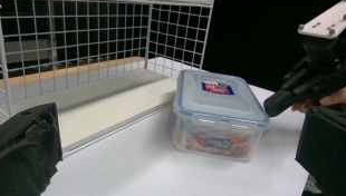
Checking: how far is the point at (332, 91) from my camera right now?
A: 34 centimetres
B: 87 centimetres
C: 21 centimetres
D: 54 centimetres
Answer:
A
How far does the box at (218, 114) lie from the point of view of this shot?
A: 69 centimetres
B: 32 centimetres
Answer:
B
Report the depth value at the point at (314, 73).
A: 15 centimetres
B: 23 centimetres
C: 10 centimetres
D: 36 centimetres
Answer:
D
